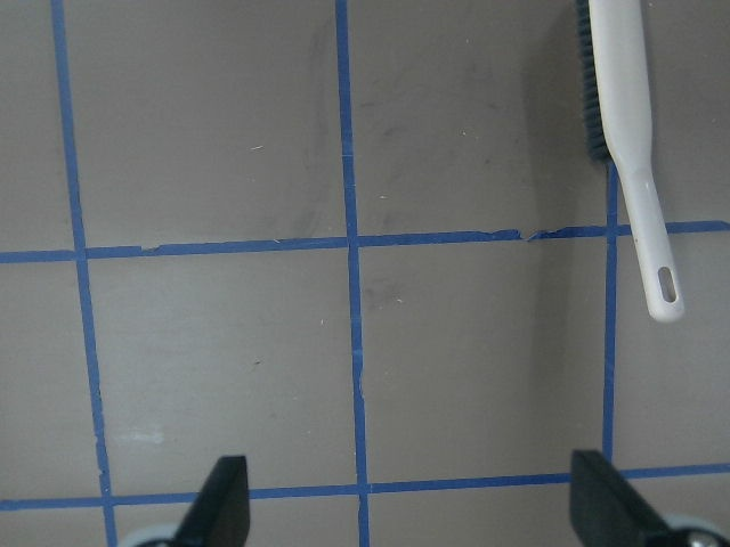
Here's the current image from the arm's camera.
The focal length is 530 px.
How long would a straight line from point (308, 512) to point (694, 516) be (cm)? Number only.
38.2

Give the 3D distance separating point (600, 221) and point (128, 179). Report lengths in cm. Number only.
42.5

How far away from the viewer does point (397, 120) sit (cm)? Number only.
46.7

In this picture, how far from the camera is point (694, 516) (cm)? Number only.
52.3

Could you estimate how far point (441, 419) is from the camera (cm)? Number only.
50.4

So is point (600, 221) further from the camera than 40 cm, would you say? Answer yes or no.
Yes

Say the depth of point (128, 179). Report lengths in cm. Number only.
46.7

